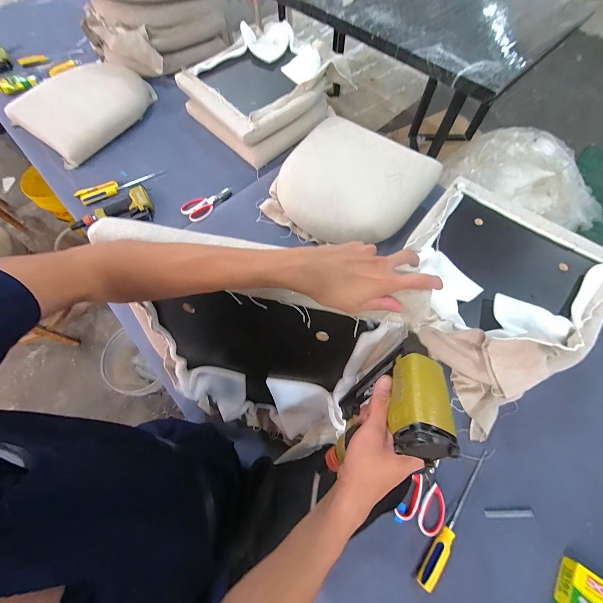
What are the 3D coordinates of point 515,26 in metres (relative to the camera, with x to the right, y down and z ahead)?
(1.042, -1.335, 1.350)

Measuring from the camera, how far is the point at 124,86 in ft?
3.78

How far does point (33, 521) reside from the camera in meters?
0.18

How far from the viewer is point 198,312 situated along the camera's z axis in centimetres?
64.2

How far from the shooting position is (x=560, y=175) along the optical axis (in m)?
1.61

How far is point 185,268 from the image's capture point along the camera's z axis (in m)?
0.29

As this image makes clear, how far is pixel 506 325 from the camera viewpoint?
1.924 ft

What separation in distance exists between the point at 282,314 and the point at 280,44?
3.472 feet

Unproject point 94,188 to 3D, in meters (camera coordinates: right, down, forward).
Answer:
(-0.729, -0.398, 0.979)

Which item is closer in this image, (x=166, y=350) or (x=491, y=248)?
(x=166, y=350)

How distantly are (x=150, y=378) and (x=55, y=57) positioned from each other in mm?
1787

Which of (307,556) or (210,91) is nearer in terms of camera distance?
(307,556)

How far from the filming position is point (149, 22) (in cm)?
112.1

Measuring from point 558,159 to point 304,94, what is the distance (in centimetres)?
161.1

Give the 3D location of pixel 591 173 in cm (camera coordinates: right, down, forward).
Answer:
(200.7, -88.6, 192.1)

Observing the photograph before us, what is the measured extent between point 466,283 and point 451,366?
0.693 feet

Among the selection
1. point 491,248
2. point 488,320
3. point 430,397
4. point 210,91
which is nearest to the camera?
point 430,397

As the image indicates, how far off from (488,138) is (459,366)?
5.596ft

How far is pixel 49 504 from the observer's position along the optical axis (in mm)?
195

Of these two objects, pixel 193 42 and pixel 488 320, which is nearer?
pixel 488 320

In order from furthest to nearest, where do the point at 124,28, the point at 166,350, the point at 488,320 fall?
the point at 124,28 → the point at 488,320 → the point at 166,350

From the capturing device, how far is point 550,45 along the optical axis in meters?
1.38

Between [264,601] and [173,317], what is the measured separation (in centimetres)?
50.2
